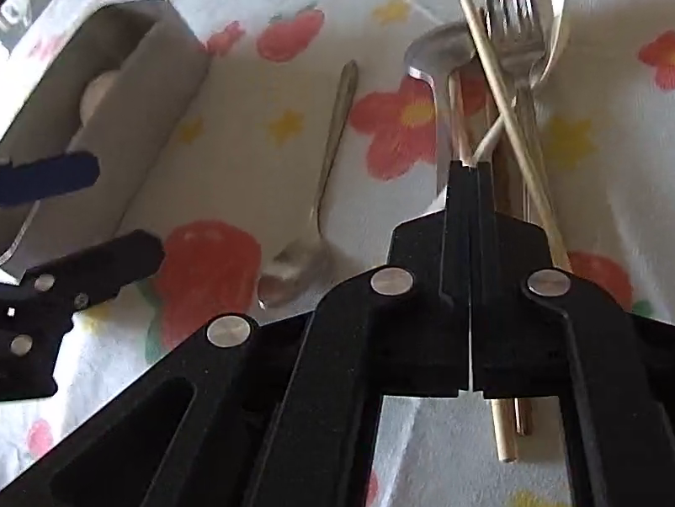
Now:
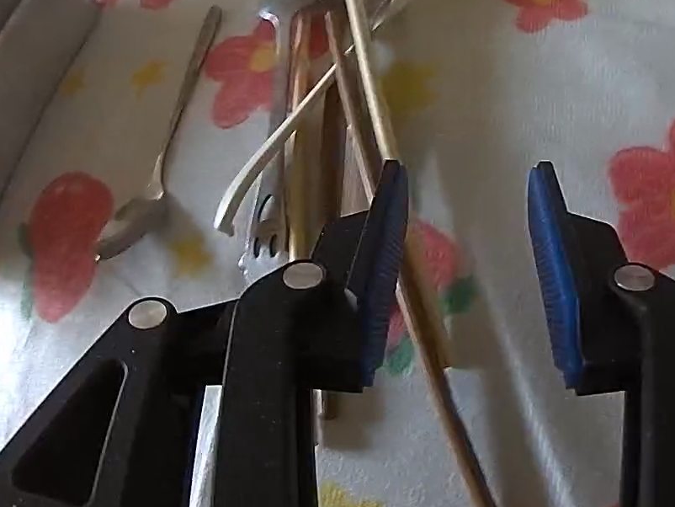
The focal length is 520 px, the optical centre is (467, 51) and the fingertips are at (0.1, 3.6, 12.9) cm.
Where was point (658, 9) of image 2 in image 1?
out of view
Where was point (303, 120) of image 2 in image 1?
[474, 171]
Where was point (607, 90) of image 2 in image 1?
out of view
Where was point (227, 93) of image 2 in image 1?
[380, 145]
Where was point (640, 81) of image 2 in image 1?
out of view
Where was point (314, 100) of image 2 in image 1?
[484, 153]
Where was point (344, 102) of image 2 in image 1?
[517, 155]
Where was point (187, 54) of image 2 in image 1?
[327, 107]
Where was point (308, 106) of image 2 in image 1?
[480, 158]
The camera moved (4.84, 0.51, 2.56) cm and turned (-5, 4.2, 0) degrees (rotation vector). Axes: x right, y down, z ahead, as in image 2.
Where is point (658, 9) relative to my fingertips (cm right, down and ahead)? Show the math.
Same point in image 1: out of view, so can't triangulate
Depth by eye ≈ 18.9 cm
Right of the camera ≈ 7.3 cm
Down from the camera ≈ -1.6 cm
From the fingertips = (right, down, depth) - fingertips = (7.3, -1.6, 18.9) - (0.1, 3.6, 12.9) = (7.2, -5.2, 6.0) cm
Would the fingertips close on that exact spot? no
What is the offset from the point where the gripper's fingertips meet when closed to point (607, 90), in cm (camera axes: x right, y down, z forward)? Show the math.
Same point in image 1: out of view, so can't triangulate
Depth by eye ≈ 17.2 cm
Right of the camera ≈ 4.8 cm
Down from the camera ≈ 1.3 cm
From the fingertips = (right, down, depth) - fingertips = (4.8, 1.3, 17.2) - (0.1, 3.6, 12.9) = (4.7, -2.3, 4.3) cm
Would the fingertips close on that exact spot? no
